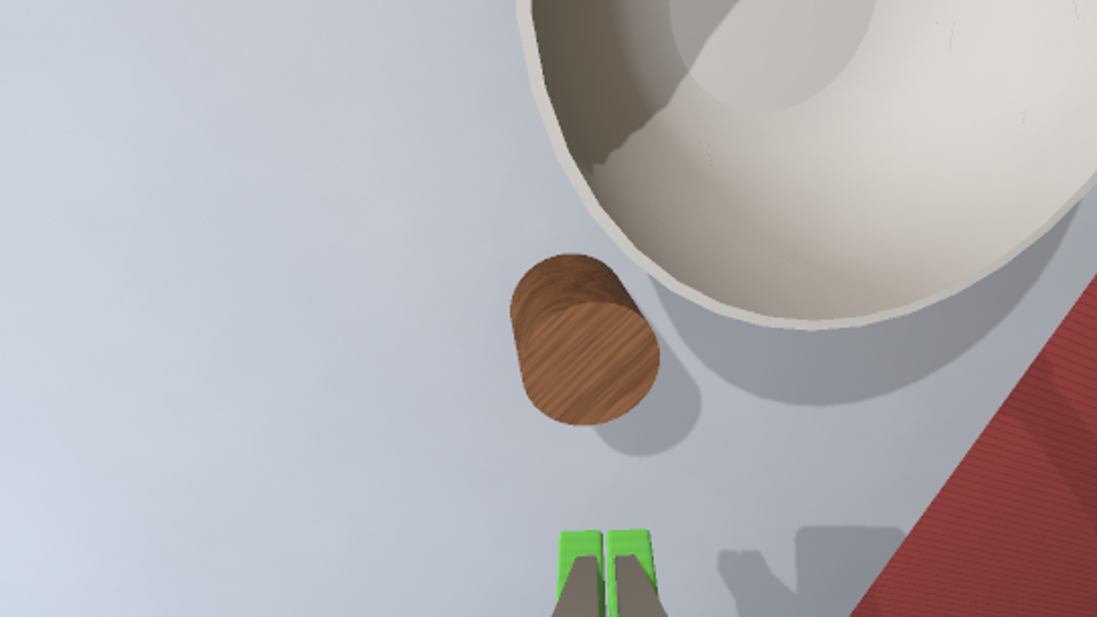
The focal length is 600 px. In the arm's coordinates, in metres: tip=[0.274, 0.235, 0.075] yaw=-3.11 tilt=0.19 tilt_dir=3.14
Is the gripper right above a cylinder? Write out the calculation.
Cylinder: at (581, 340)
Where the gripper would land: (552, 367)
Offset right in the image ≈ 0.009 m
Offset up in the image ≈ 0.008 m
Image right, in the arm's axes = (cos(yaw), sin(yaw)) = (cos(-3.11), sin(-3.11)) = (-1.000, -0.032)
Image up, in the arm's axes = (-sin(yaw), cos(yaw)) = (0.032, -1.000)
Move = offset right × image right + offset up × image up = 0.009 × (-1.000, -0.032) + 0.008 × (0.032, -1.000) = (-0.009, -0.008) m
Target = tip + move = (0.274, 0.235) + (-0.009, -0.008) = (0.265, 0.227) m
Length of the move = √((-0.009)² + (-0.008)²) = 0.012 m
Lined up (within 0.02 m)? 0.012 < 0.02, so yes
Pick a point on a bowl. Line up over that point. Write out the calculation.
Bowl: at (845, 102)
Where the gripper would land: (552, 367)
Offset right in the image ≈ 0.106 m
Offset up in the image ≈ 0.067 m
Image right, in the arm's axes = (cos(yaw), sin(yaw)) = (cos(-3.11), sin(-3.11)) = (-1.000, -0.032)
Image up, in the arm's axes = (-sin(yaw), cos(yaw)) = (0.032, -1.000)
Move = offset right × image right + offset up × image up = 0.106 × (-1.000, -0.032) + 0.067 × (0.032, -1.000) = (-0.104, -0.070) m
Target = tip + move = (0.274, 0.235) + (-0.104, -0.070) = (0.170, 0.165) m
Length of the move = √((-0.104)² + (-0.070)²) = 0.125 m
Lined up already (within 0.02 m)? 0.125 ≥ 0.02, so no
